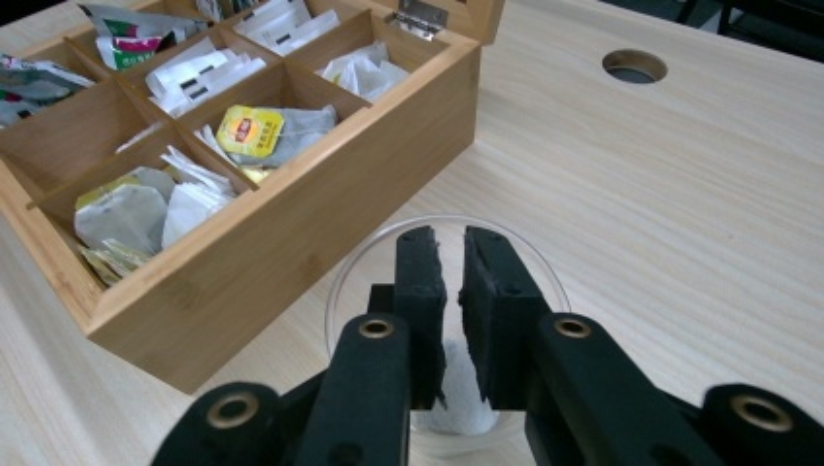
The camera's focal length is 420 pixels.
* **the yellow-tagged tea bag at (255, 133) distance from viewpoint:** 222 mm
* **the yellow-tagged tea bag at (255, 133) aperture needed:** 32 mm
